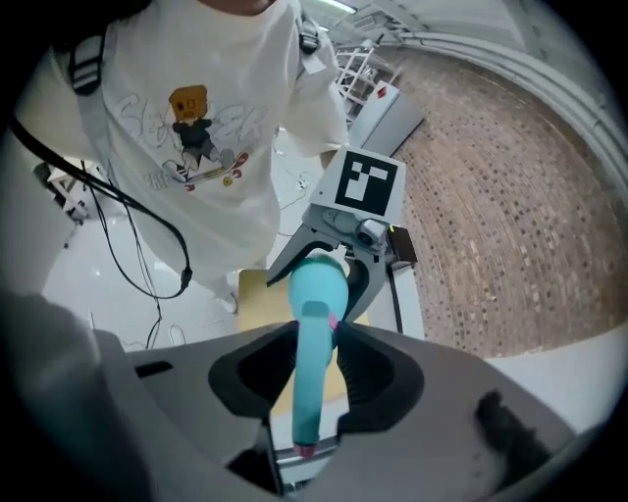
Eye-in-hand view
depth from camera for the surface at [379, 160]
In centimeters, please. About 12.5 cm
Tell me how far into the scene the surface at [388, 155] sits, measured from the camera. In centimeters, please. About 189.1 cm
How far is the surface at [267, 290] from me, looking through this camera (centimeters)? About 60.3 cm
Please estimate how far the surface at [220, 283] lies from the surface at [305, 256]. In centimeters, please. About 64.0 cm
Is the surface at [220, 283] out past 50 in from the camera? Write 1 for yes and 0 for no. 0
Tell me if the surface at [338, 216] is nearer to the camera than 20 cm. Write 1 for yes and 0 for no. 1
